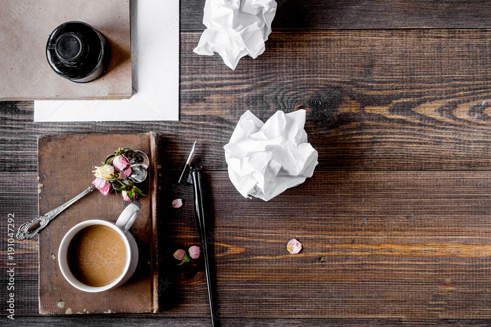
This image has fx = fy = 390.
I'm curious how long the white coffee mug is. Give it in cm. Roughly 10.0 centimeters.
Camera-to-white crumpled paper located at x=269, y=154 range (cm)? Roughly 39.7 centimeters.
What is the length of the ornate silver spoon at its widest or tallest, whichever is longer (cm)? Roughly 16.6 centimeters.
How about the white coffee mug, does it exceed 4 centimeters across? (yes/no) Yes.
